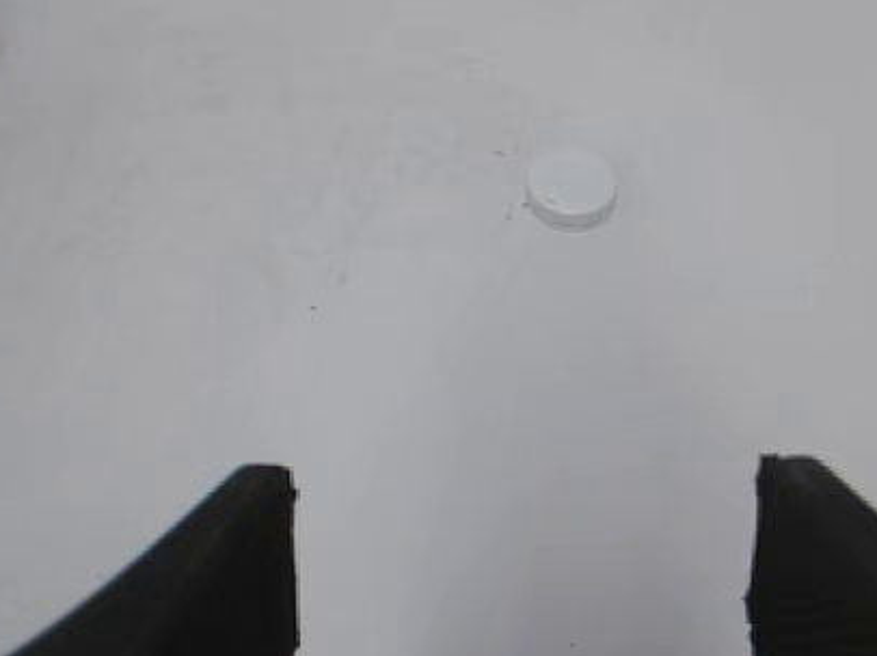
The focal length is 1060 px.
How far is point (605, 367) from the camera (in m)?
0.42
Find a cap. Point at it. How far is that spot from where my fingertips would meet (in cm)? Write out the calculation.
Where the fingertips would meet: at (530, 541), depth ≈ 12.1 cm
Cap: at (571, 184), depth ≈ 46.8 cm
Ahead = object depth − fingertip depth = 46.8 − 12.1 = 34.7 cm
Right of the fingertips ≈ 1.5 cm
Down from the fingertips ≈ -8.5 cm
Total distance = √(ahead² + right² + down²) = √(34.7² + 1.5² + (-8.5)²) = 35.8 cm
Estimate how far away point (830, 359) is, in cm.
42.8
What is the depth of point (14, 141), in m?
0.47
